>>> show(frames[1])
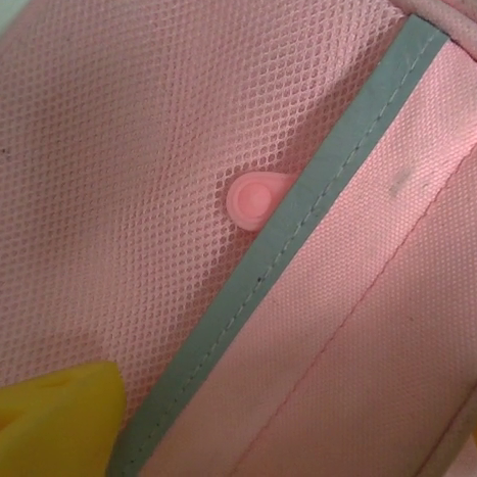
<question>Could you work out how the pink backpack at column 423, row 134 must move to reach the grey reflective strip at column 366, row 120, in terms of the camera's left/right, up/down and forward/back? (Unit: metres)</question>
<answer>left: 0.013, up: 0.003, back: 0.000</answer>
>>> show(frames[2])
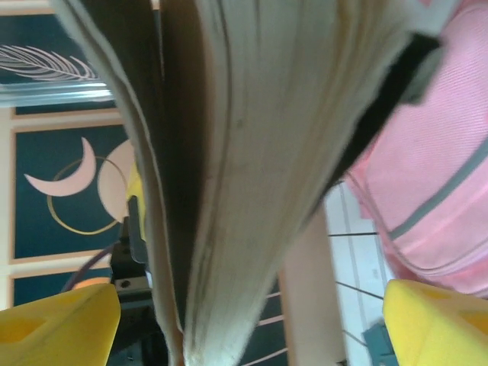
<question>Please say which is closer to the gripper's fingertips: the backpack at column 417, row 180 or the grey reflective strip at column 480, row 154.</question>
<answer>grey reflective strip</answer>
